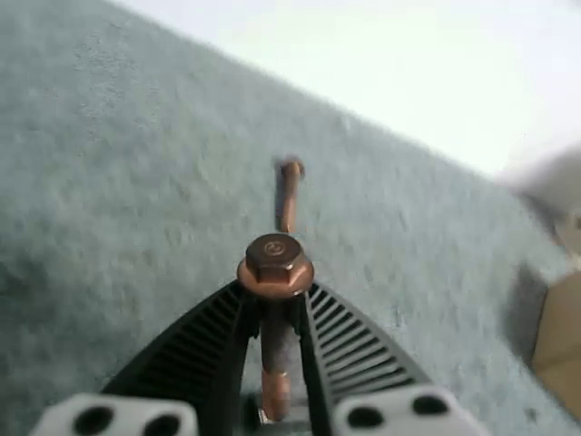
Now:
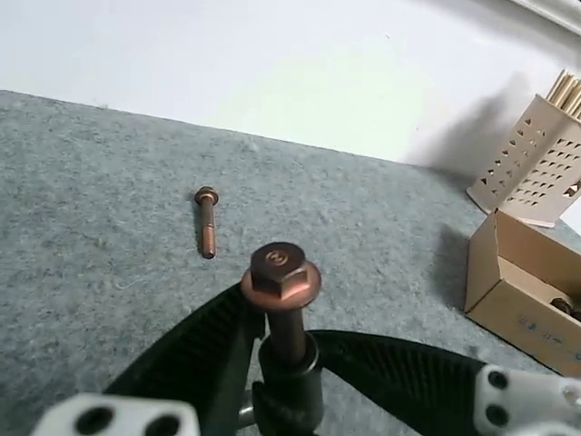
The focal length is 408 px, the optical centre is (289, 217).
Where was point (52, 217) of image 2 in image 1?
[143, 151]
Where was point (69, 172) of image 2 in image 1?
[166, 108]
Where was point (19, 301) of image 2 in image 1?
[100, 232]
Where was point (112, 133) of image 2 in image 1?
[213, 76]
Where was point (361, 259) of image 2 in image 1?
[434, 276]
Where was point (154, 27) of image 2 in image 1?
out of view
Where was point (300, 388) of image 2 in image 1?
moved
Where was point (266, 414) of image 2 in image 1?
moved
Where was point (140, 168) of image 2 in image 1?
[234, 120]
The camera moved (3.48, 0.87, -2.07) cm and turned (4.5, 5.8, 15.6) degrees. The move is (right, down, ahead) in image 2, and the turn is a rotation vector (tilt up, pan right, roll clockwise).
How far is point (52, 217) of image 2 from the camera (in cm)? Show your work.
Match in image 1: (143, 151)
Lens distortion: small
Without the rotation = (143, 151) rotated by (-4.5, -5.8, -15.6) degrees = (87, 230)
Parallax in x = 87 − 52 = 35 px
Pixels from centre = 87 − 289 = -202 px
Depth = (focal length × move right − pixels from centre × move ahead) ÷ parallax = (408 × 3.48 − (-202) × (-2.07)) ÷ 35 = (1419.84 − 418.14) ÷ 35 = 1001.7 ÷ 35 = 28.6 cm
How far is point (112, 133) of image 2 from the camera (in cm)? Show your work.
Match in image 1: (213, 76)
Lens distortion: small
Without the rotation = (213, 76) rotated by (-4.5, -5.8, -15.6) degrees = (140, 138)
Parallax in x = 140 − 112 = 28 px
Pixels from centre = 140 − 289 = -149 px
Depth = (focal length × move right − pixels from centre × move ahead) ÷ parallax = (408 × 3.48 − (-149) × (-2.07)) ÷ 28 = (1419.84 − 308.43) ÷ 28 = 1111.41 ÷ 28 = 39.7 cm
